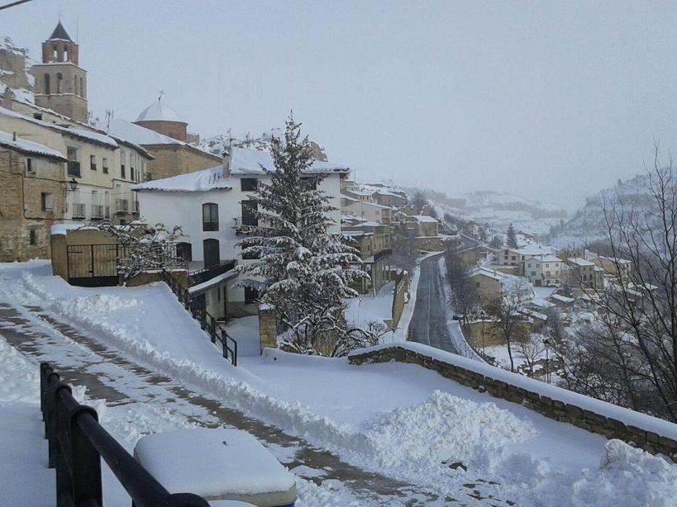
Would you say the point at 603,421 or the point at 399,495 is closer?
the point at 399,495

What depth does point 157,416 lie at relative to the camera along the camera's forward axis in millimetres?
9153

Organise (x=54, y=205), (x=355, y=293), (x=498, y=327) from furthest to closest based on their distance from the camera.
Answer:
1. (x=498, y=327)
2. (x=54, y=205)
3. (x=355, y=293)

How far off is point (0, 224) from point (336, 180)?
1873cm

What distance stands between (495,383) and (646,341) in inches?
240

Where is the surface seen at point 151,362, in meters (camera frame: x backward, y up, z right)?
(-13.09, -2.48, -4.26)

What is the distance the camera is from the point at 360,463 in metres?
7.79

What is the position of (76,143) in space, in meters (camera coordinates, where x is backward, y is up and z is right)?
(-43.33, 8.30, -19.68)

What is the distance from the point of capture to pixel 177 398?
10.5 metres

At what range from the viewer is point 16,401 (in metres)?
7.97

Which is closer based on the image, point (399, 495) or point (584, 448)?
point (399, 495)

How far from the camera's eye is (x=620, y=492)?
6117mm

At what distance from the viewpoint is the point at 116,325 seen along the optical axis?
15.8m

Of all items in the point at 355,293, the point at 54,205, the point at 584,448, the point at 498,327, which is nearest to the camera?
the point at 584,448

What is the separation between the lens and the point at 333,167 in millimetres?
36295

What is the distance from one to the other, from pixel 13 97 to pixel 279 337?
46.3m

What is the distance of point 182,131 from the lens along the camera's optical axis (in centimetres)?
7581

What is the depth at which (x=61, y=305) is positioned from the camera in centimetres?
1786

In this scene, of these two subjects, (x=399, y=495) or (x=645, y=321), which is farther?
(x=645, y=321)

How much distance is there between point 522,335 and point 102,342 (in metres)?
44.7

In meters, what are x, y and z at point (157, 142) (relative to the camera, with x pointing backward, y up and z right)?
(-63.46, 12.32, -20.02)

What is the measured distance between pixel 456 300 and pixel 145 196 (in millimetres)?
36384

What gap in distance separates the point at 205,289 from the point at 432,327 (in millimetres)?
30428
